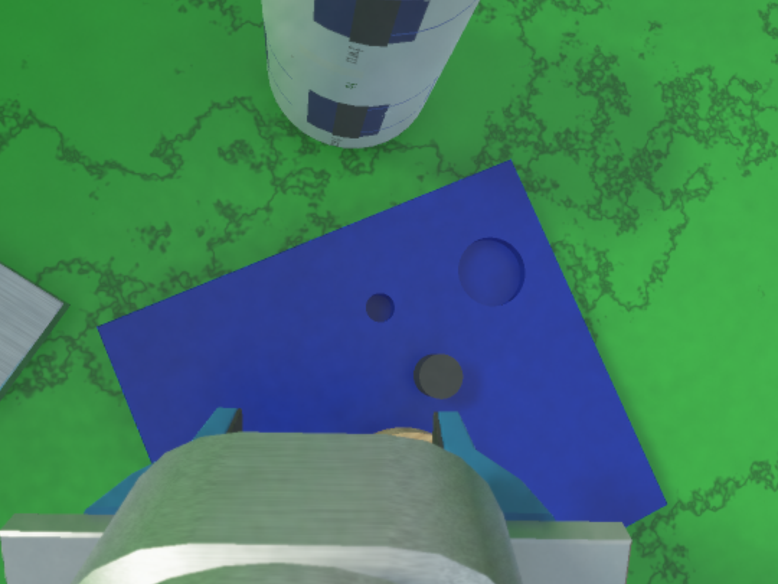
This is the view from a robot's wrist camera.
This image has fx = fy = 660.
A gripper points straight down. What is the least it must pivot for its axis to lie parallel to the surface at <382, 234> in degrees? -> Approximately 90°.
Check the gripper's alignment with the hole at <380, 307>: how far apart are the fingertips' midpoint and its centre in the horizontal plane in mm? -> Approximately 41 mm.
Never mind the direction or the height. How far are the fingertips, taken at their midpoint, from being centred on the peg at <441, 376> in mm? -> Approximately 42 mm.
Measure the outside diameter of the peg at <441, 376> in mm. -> Approximately 16 mm.
